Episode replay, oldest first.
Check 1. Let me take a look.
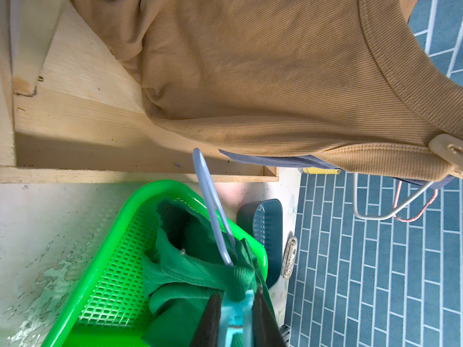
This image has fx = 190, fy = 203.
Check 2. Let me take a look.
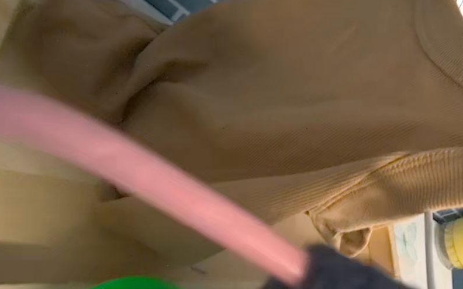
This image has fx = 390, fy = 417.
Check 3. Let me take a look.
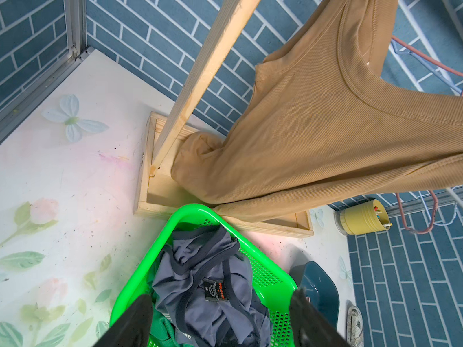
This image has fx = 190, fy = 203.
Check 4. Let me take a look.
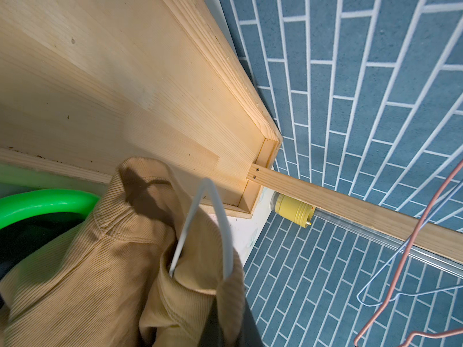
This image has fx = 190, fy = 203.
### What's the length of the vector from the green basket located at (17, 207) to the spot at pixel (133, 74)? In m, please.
About 0.174 m, straight-line.

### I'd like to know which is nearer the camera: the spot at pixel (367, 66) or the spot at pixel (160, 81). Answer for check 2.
I'd say the spot at pixel (367, 66).

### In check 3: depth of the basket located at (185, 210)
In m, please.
Maybe 0.379 m.

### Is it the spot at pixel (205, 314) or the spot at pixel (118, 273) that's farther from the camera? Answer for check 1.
the spot at pixel (118, 273)

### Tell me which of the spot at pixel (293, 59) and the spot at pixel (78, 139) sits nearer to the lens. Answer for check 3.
The nearer one is the spot at pixel (293, 59).

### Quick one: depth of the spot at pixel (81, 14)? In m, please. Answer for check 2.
0.411 m.

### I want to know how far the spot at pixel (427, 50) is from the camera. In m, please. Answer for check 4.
Somewhere near 0.240 m.

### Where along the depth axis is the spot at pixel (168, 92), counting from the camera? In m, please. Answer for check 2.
That's 0.394 m.

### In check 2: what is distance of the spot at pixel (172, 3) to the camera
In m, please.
The depth is 0.541 m.

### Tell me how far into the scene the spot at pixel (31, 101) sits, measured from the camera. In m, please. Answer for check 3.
Somewhere near 0.401 m.

